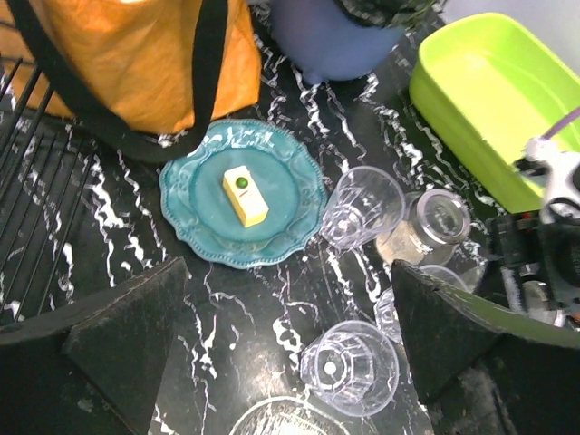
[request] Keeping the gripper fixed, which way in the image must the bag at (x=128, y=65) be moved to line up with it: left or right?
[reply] Right
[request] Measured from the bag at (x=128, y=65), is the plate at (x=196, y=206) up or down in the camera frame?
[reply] Down
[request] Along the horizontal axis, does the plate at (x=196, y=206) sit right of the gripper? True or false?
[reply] False
